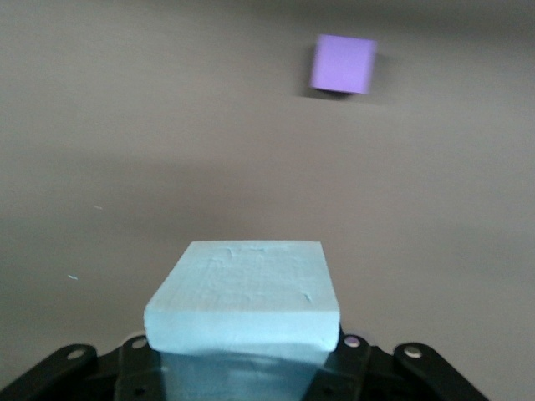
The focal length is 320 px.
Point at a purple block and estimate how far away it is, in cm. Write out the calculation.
Location: (343, 67)
Edge pixels: (339, 91), (346, 37)
Apparent span = sqrt((346 - 339)^2 + (91 - 37)^2) = 54 px
True span: about 6.0 cm
Depth = focal length * true span / apparent span = 320 * 6.0 / 54 = 35.6 cm
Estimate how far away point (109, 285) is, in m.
0.564
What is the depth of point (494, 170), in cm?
46.2
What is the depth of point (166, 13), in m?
0.432
